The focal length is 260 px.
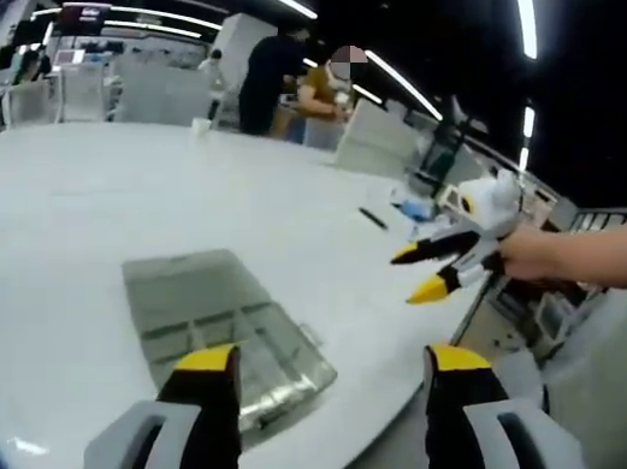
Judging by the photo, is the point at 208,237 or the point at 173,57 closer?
the point at 208,237

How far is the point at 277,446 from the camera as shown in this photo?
0.178 metres

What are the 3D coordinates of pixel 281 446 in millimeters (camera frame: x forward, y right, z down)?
(179, -34, 201)

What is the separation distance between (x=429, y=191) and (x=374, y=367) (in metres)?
1.823

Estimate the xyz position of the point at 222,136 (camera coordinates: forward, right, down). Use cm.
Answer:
(99.7, -39.6, -42.1)

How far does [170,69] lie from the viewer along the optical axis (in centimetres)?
87.2

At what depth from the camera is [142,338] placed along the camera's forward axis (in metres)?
0.181

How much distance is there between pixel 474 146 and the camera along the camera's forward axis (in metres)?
4.434

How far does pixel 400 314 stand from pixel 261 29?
5393 mm

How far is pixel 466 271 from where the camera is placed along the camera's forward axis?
0.257m

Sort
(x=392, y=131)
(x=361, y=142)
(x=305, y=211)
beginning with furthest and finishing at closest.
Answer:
(x=392, y=131) > (x=361, y=142) > (x=305, y=211)

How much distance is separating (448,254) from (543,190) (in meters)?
5.753

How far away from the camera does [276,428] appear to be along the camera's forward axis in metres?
0.195

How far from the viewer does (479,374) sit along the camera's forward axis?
7.2 cm

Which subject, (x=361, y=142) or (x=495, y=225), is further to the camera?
(x=361, y=142)

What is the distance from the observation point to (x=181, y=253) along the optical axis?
0.352 m

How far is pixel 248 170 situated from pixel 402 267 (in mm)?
523

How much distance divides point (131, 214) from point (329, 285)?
37.4 centimetres

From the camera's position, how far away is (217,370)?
0.081m

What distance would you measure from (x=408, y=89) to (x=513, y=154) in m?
2.641

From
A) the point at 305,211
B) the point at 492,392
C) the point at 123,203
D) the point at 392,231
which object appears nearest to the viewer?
the point at 492,392

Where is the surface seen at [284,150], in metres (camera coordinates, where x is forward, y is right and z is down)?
(1.157, -0.138, -0.393)

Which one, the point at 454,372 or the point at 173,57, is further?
the point at 173,57
